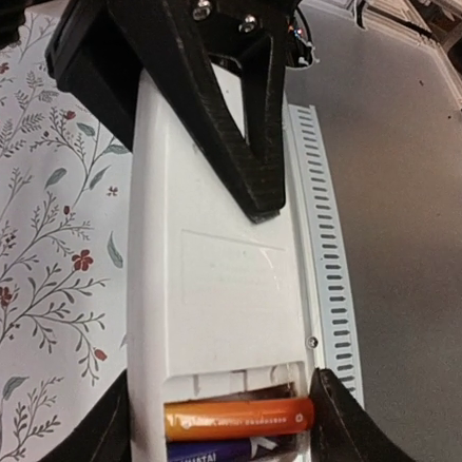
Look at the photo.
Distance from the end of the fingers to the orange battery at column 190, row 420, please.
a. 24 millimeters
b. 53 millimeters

a

